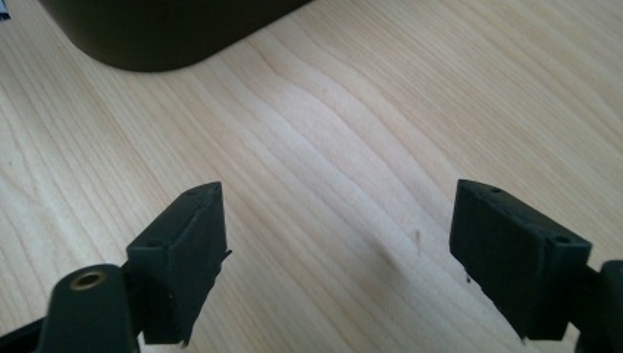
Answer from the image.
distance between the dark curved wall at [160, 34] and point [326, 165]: 3 inches.
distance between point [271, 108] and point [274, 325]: 3 inches.
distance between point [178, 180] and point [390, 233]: 3 inches.
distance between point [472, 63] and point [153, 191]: 7 inches.
